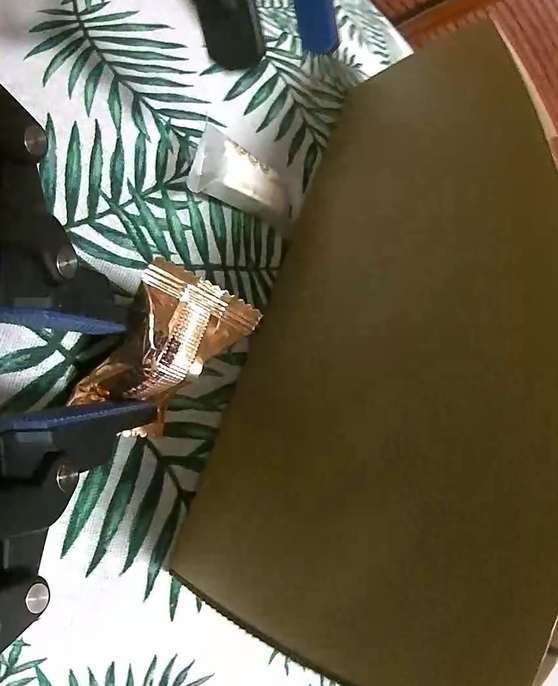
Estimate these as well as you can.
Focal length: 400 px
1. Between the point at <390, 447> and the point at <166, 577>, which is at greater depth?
point at <166, 577>
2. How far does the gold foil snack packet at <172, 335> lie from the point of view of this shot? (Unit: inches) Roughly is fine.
4
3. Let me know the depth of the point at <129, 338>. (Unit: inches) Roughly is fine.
4
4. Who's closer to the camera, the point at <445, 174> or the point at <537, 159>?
point at <537, 159>
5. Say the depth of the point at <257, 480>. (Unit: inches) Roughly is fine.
5
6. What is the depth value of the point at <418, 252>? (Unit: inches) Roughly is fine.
4
